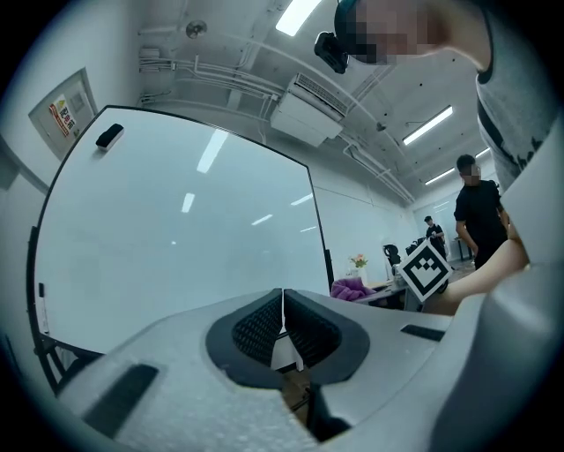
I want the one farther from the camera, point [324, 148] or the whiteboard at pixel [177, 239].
point [324, 148]
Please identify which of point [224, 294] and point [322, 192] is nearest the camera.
point [224, 294]
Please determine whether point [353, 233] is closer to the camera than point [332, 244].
no
